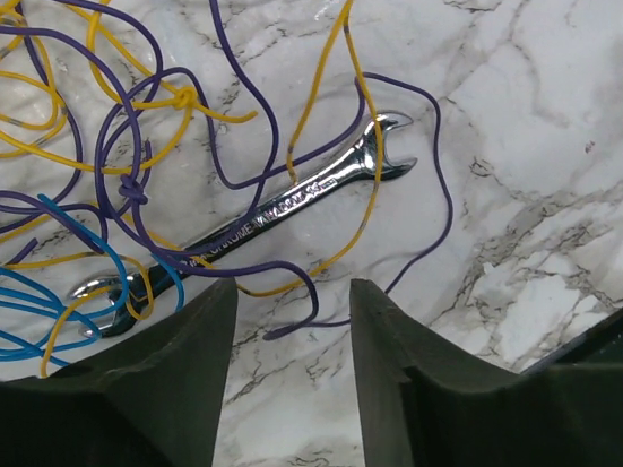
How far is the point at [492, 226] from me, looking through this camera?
That's 21.7 centimetres.
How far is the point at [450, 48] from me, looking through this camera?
That's 18.7 centimetres.
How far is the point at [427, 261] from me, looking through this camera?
That's 20.8 centimetres.
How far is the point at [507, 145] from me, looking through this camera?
That's 20.9 centimetres.
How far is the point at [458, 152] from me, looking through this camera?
That's 20.0 centimetres.
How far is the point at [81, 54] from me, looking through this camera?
That's 14.2 centimetres.
